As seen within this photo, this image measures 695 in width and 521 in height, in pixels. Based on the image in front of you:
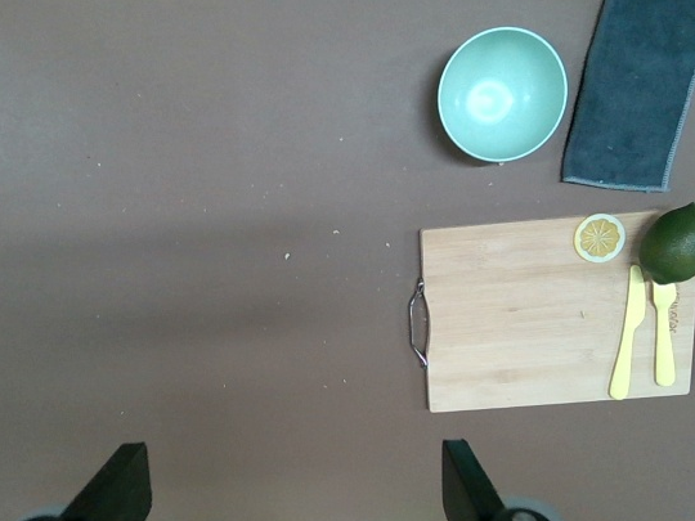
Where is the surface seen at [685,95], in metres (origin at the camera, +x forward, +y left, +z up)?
(0.569, -0.377, 0.184)

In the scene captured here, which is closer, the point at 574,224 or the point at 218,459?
the point at 574,224

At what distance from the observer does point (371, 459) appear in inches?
26.21

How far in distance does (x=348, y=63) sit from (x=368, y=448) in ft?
1.59

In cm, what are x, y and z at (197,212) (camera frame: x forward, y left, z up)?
(59.4, 18.1, 5.7)

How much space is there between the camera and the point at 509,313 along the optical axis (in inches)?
24.11

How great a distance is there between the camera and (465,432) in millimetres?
658

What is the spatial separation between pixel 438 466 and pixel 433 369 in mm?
146

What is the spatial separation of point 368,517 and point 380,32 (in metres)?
0.62

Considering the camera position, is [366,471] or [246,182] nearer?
[246,182]

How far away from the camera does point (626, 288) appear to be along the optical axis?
607mm

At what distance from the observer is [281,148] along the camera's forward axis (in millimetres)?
580

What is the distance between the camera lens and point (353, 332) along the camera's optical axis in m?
0.63

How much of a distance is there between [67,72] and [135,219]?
0.596ft

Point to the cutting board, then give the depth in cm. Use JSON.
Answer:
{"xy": [546, 318], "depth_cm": 61.4}

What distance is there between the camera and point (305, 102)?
1.869ft

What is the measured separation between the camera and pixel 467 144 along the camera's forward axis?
547 millimetres
